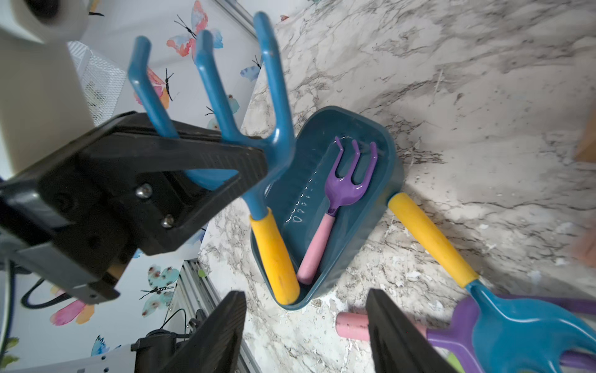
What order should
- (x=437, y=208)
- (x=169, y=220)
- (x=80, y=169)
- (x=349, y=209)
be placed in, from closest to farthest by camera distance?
(x=80, y=169)
(x=169, y=220)
(x=437, y=208)
(x=349, y=209)

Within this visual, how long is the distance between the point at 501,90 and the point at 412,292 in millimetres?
218

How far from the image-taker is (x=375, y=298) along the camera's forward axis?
0.086 meters

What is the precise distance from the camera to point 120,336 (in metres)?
0.610

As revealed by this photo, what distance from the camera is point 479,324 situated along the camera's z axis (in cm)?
16.9

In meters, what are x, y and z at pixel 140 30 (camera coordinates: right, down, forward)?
(-0.398, -0.359, 0.519)

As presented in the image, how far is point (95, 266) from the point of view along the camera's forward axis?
84 mm

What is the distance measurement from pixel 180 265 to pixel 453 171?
77.4 cm

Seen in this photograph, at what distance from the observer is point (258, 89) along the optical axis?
2.035ft

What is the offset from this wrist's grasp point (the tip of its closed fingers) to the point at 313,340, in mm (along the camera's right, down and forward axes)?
(20, 156, 202)

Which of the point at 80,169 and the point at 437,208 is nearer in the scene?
the point at 80,169

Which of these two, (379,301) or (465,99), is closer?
(379,301)

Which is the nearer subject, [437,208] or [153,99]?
[153,99]

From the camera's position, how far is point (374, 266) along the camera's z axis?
263mm

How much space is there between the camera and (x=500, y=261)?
18.7cm

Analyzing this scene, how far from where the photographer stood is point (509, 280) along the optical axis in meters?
0.181

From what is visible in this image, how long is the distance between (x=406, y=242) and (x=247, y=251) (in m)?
0.332

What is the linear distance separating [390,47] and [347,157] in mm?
174

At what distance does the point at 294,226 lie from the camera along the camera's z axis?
37.1 centimetres

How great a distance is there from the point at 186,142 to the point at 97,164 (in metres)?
0.031

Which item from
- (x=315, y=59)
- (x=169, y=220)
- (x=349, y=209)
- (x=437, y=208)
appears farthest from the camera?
(x=315, y=59)

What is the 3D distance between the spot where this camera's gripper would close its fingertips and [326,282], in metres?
0.163

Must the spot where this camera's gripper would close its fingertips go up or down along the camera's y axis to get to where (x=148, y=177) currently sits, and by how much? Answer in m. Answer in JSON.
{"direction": "up", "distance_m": 0.054}

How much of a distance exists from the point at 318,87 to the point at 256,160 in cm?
37.7

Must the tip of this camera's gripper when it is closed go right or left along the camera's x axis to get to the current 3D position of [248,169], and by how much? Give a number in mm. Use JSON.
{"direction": "left", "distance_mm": 25}

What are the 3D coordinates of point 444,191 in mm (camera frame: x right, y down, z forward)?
(160, 6, 229)

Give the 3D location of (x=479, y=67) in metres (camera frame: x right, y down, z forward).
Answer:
(0.202, -0.123, 0.233)
